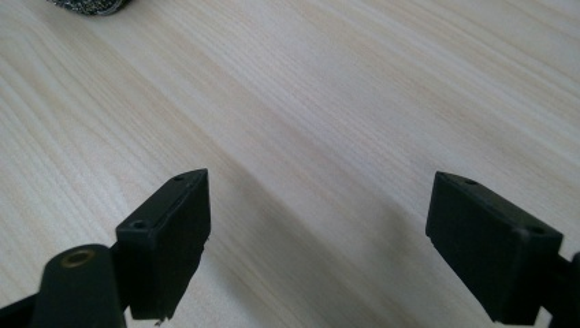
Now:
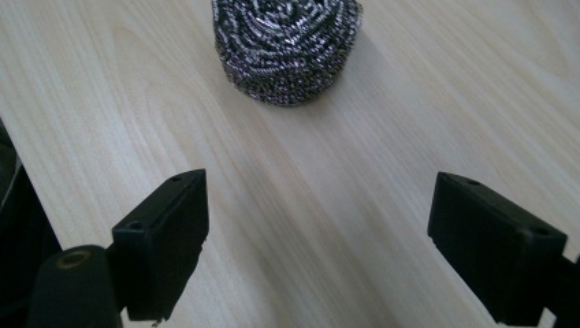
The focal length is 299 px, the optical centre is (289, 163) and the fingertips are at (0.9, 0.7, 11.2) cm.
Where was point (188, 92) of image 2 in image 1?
[18, 25]
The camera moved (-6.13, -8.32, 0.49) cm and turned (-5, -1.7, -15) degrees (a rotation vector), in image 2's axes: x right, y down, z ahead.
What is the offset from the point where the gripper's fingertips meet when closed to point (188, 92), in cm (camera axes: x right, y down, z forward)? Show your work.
Match in image 1: (18, 25)
Lens distortion: small
Without the rotation = (18, 25) rotated by (5, 1.7, 15) degrees = (68, -72)
Shift in y = -72 - 92 = -164 px
Pixels from centre = -72 - 163 = -235 px
Depth = (focal length * move down - pixels from centre * move ahead) / shift = (299 * (-8.32) - (-235) * 0.49) / (-164) = (-2487.68 - (-115.15)) / (-164) = -2372.53 / (-164) = 14.5 cm
Right of the camera = (x - centre x) * depth / focal length = (188 - 289) * 14.5 / 299 = -4.9 cm
Down from the camera = (y - centre y) * depth / focal length = (92 - 163) * 14.5 / 299 = -3.4 cm
Offset = (right, down, depth) - fingertips = (-4.9, -3.4, 14.5) - (0.9, 0.7, 11.2) = (-5.8, -4.1, 3.3) cm
Would the fingertips close on that exact spot? no
